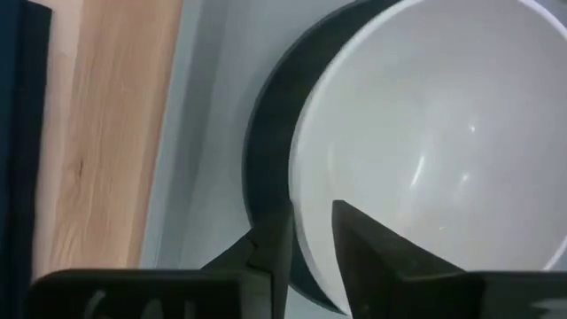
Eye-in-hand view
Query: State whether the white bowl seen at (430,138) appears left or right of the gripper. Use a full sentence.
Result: The side of the gripper that the white bowl seen at (430,138) is on is the right.
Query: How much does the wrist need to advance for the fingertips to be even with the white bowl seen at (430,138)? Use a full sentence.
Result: Counting only the direction the gripper points, the white bowl seen at (430,138) is ahead of the jaw tips by 70 mm.
